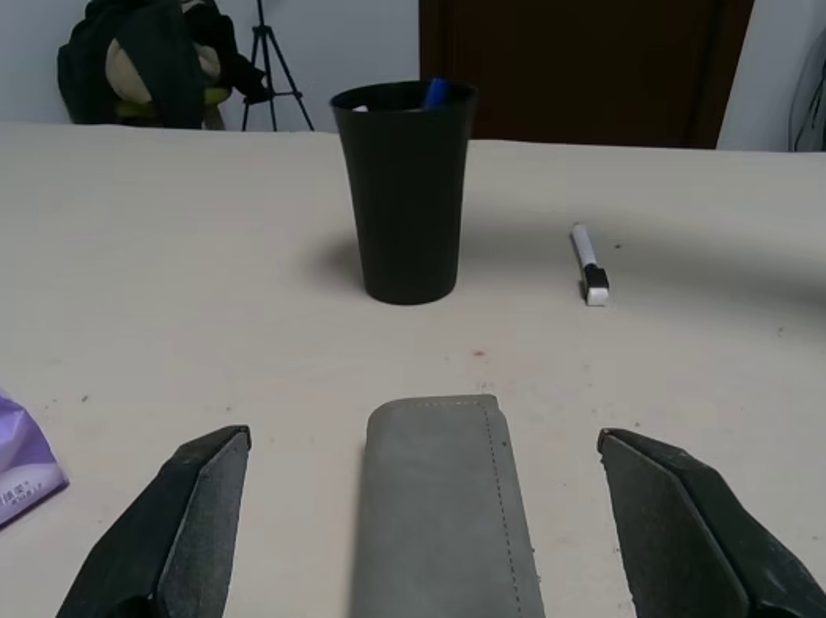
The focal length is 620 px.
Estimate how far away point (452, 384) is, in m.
0.314
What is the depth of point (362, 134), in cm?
32.2
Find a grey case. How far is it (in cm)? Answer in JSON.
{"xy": [447, 606], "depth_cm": 18.0}
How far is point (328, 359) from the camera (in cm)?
34.1
